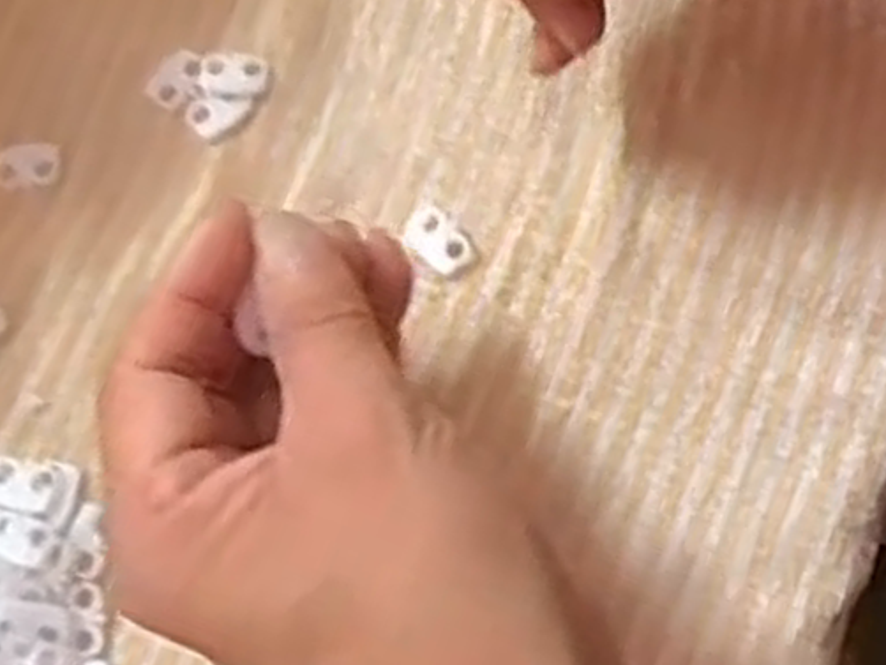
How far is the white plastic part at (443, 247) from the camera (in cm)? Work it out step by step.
Edges: (410, 216), (466, 272)
Actual size: about 2.2 cm
Size in the image = sqrt((466 - 410)^2 + (272 - 216)^2) = 79 px
Focal length: about 1310 px
Distance from the camera = focal length * actual size / size in the image = 1310 * 2.2 / 79 = 36.5 cm
